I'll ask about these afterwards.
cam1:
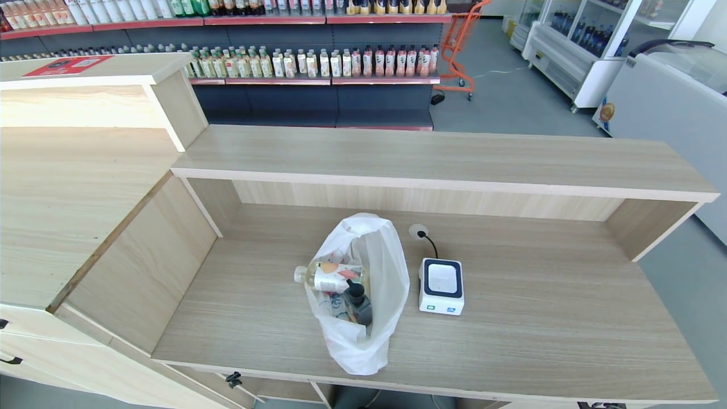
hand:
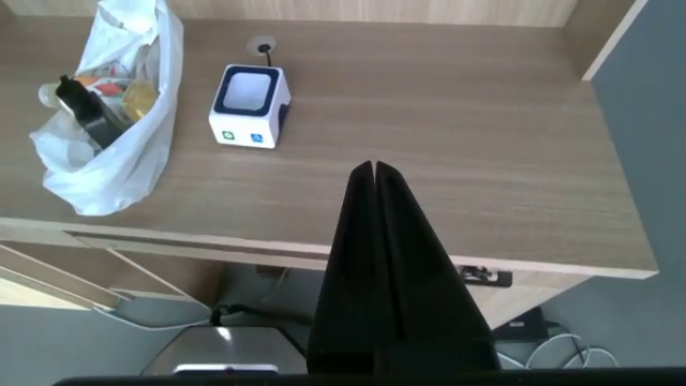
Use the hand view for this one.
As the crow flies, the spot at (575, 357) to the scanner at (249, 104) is 115.4cm.
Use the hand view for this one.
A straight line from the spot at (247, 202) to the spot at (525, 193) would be 39.2cm long.
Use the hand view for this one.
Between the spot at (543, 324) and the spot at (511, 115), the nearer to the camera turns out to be the spot at (511, 115).
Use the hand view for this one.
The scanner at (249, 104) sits 51.6cm from the camera.
